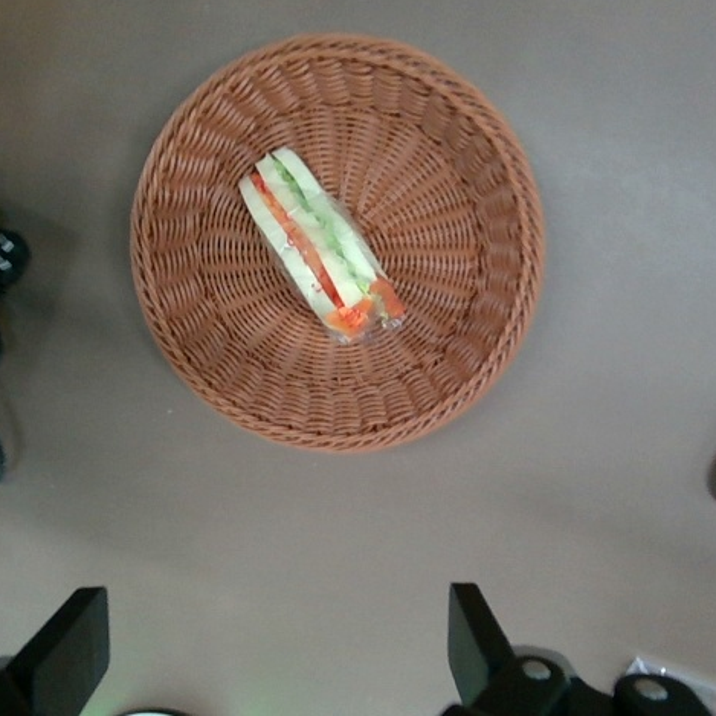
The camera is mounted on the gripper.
To reach the sandwich, which way would the basket at (464, 351) need to slide across the image, right or left?
Answer: left
Is the basket at (464, 351) less wide than 0.4 m?
Answer: Yes
To drag the basket at (464, 351) across to the sandwich, does it go up or down in the image?
Answer: up
